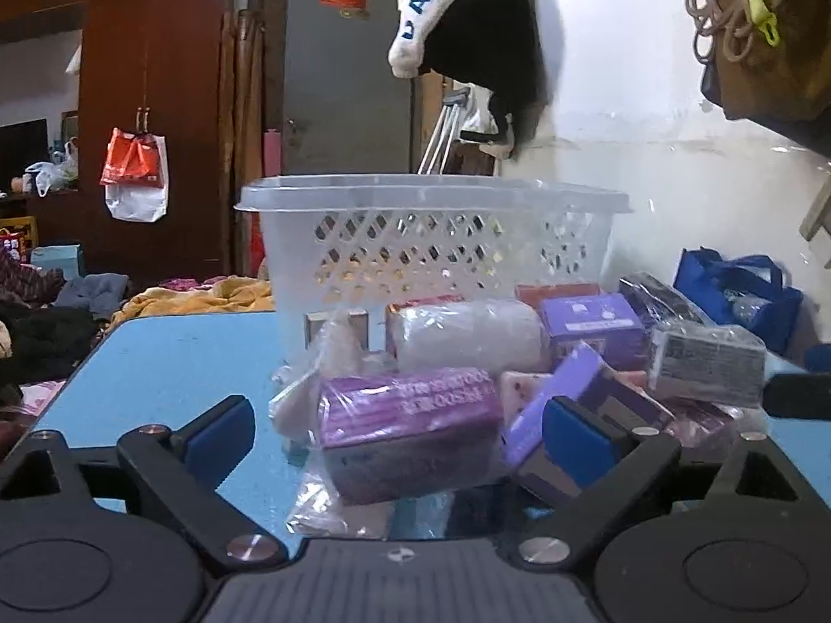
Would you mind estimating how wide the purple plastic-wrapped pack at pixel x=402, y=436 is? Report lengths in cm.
5.9 cm

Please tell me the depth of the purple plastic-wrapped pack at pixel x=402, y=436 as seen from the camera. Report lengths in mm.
153 mm

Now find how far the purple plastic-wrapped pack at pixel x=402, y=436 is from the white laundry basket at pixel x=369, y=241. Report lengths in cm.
18.0 cm

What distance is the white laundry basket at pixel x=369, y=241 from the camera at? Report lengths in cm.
31.4 cm

